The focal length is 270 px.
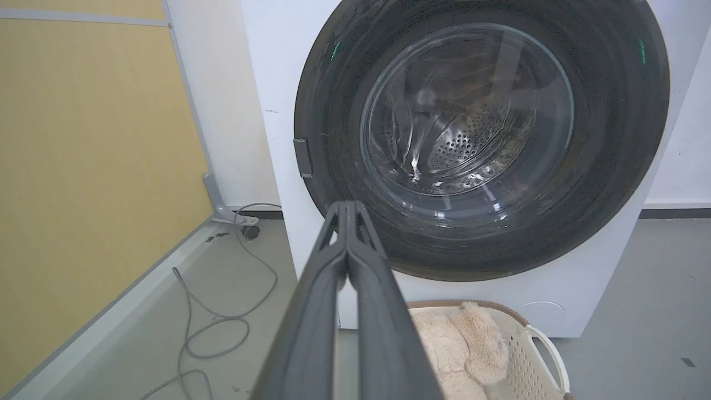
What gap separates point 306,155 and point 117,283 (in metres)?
0.743

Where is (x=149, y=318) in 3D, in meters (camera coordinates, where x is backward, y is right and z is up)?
(-0.767, -0.596, -0.368)

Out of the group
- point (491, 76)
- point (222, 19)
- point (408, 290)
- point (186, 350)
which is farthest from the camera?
point (222, 19)

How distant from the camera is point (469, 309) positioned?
1.569 ft

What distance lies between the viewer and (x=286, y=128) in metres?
0.429

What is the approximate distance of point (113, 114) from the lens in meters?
0.693

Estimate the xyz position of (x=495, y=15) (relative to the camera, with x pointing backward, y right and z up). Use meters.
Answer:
(-0.319, 0.170, 0.213)

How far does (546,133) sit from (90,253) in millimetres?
1026

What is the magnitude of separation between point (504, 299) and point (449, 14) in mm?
516

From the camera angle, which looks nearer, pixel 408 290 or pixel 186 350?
pixel 408 290

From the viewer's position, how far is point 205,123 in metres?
1.019

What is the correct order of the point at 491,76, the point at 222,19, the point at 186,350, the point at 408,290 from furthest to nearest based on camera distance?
the point at 222,19, the point at 186,350, the point at 408,290, the point at 491,76

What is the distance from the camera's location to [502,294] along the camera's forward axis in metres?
0.532

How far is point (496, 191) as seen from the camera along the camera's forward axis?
47.9 centimetres

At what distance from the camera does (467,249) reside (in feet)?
1.523

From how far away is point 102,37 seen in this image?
63.9cm

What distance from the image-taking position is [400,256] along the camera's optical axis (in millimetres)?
477

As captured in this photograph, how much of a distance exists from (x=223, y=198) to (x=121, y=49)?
0.633 metres

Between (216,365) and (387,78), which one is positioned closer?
(387,78)

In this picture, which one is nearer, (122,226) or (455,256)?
(455,256)

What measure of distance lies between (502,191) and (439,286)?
222 millimetres

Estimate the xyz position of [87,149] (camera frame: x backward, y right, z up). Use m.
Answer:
(-0.636, -0.651, 0.104)

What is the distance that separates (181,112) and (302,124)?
0.766 metres
